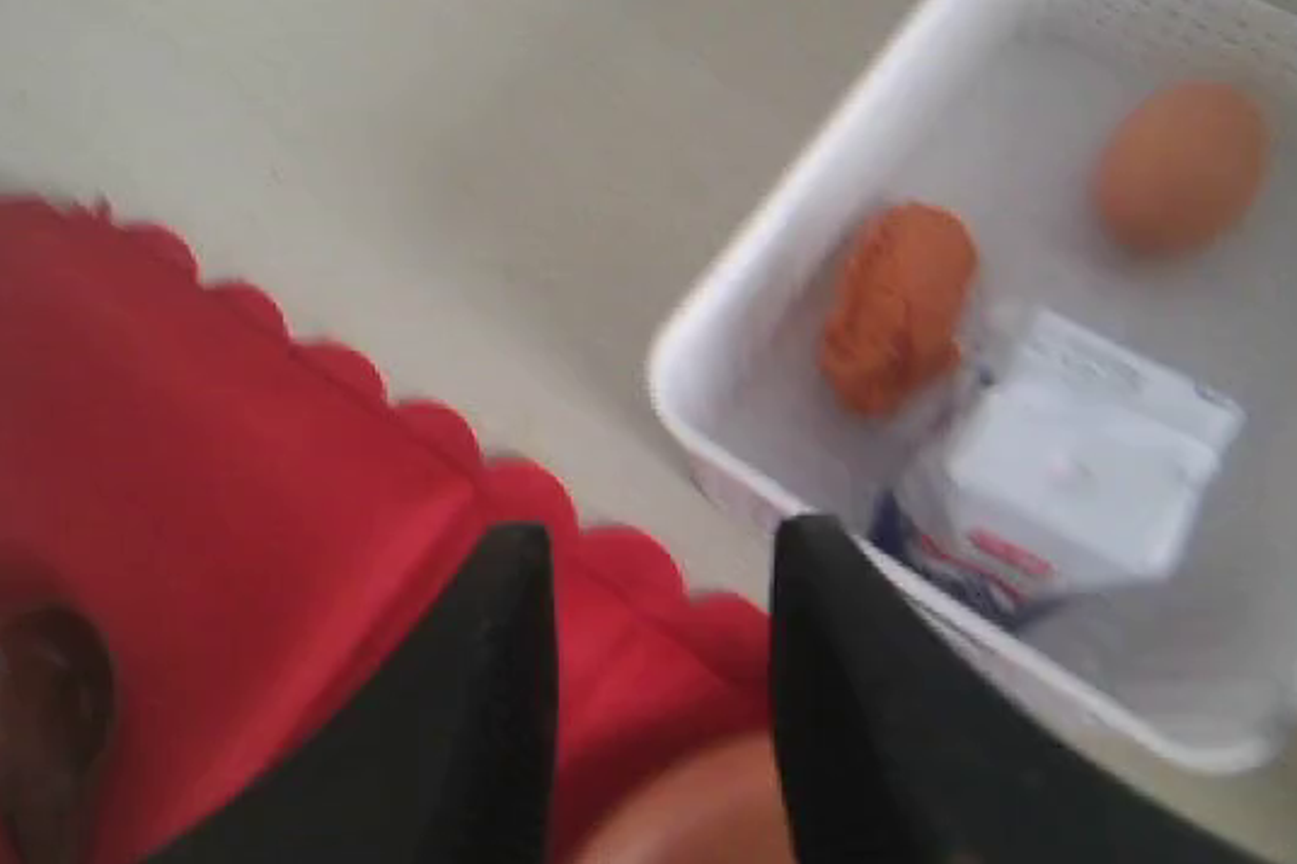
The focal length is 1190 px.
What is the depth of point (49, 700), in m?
0.32
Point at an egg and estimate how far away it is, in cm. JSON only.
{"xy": [1184, 165], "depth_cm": 34.3}
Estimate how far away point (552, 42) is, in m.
0.41
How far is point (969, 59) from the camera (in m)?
0.36
